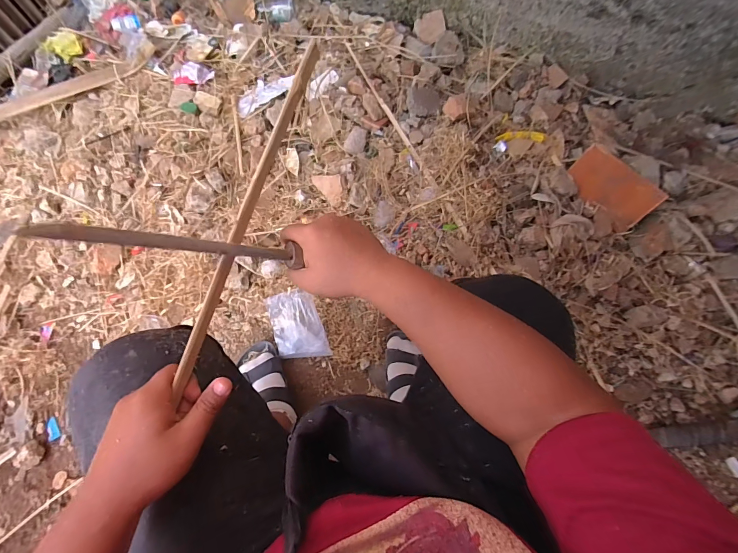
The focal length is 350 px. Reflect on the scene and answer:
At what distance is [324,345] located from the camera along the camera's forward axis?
79.3 centimetres

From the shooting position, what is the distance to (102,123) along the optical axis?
38.61 inches

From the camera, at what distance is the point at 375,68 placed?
102.7 cm

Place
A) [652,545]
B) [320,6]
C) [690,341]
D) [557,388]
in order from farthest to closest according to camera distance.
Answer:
[320,6] > [690,341] > [557,388] > [652,545]

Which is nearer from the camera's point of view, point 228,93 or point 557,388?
point 557,388

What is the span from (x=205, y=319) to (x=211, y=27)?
1.120 m

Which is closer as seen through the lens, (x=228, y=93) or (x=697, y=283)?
(x=697, y=283)

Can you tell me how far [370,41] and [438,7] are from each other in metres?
0.214

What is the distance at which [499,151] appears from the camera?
3.067 feet

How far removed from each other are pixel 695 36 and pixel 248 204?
4.003ft

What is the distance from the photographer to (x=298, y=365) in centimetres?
80.3

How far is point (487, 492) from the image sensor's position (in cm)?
35.3

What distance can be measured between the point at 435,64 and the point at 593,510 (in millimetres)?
1087

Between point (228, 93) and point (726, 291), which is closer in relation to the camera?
point (726, 291)

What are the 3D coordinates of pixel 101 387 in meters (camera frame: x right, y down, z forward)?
(-0.272, 0.113, 0.360)

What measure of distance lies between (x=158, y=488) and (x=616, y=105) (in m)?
1.357

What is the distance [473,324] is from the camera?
1.062ft

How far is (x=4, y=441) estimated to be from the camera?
2.479 ft

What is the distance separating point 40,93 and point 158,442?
122.7 cm

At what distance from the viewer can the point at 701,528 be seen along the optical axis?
0.674ft

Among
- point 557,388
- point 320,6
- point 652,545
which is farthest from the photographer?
point 320,6

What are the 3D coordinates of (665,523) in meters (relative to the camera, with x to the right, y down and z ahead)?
(0.178, 0.148, 0.212)

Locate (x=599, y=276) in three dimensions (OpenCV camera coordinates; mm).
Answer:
(533, -1, 818)
